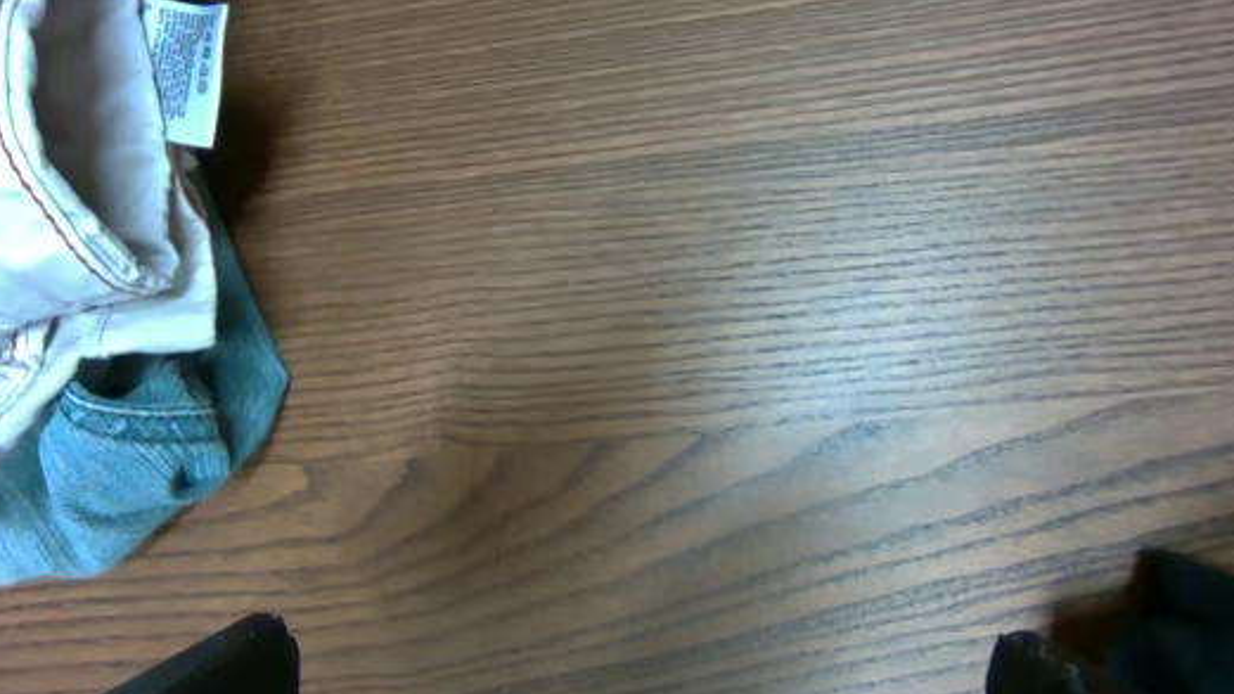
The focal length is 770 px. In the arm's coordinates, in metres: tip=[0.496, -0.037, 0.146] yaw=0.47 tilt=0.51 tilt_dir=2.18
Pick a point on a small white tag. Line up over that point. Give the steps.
Small white tag: at (183, 27)
Going straight down, the gripper lands at: (680, 516)
Error right in the picture ≈ -0.127 m
Error up in the picture ≈ 0.130 m
Picture right, in the arm's axes = (cos(yaw), sin(yaw)) = (cos(0.47), sin(0.47)) = (0.892, 0.453)
Picture up, in the arm's axes = (-sin(yaw), cos(yaw)) = (-0.453, 0.892)
Move = error right × picture right + error up × picture up = -0.127 × (0.892, 0.453) + 0.130 × (-0.453, 0.892) = (-0.172, 0.058) m
New position = tip + move = (0.496, -0.037) + (-0.172, 0.058) = (0.324, 0.021) m
Length of the move = √((-0.172)² + 0.058²) = 0.182 m
Lined up already (within 0.02 m)? 0.182 ≥ 0.02, so no
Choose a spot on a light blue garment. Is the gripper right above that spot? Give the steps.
Light blue garment: at (157, 422)
Going straight down, the gripper lands at: (680, 516)
Error right in the picture ≈ -0.138 m
Error up in the picture ≈ 0.028 m
Picture right, in the arm's axes = (cos(yaw), sin(yaw)) = (cos(0.47), sin(0.47)) = (0.892, 0.453)
Picture up, in the arm's axes = (-sin(yaw), cos(yaw)) = (-0.453, 0.892)
Move = error right × picture right + error up × picture up = -0.138 × (0.892, 0.453) + 0.028 × (-0.453, 0.892) = (-0.136, -0.038) m
New position = tip + move = (0.496, -0.037) + (-0.136, -0.038) = (0.360, -0.075) m
Length of the move = √((-0.136)² + (-0.038)²) = 0.141 m
Lined up (within 0.02 m)? 0.141 ≥ 0.02, so no
